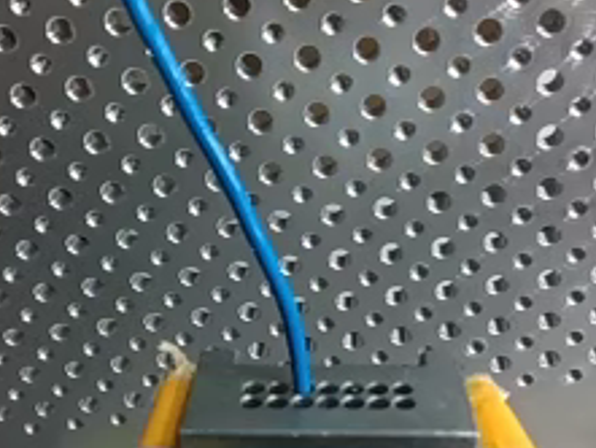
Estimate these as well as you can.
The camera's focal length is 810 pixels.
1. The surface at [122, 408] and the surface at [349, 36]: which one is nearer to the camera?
surface at [349, 36]
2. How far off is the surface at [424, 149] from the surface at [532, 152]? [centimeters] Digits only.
3.8
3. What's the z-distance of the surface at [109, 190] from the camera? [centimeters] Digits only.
30.5
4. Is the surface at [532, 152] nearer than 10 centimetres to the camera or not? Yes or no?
No
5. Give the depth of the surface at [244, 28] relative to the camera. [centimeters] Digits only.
27.1
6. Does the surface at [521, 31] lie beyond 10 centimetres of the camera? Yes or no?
Yes
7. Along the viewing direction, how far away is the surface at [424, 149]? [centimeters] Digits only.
28.9
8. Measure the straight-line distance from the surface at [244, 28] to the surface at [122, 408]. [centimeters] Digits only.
17.5
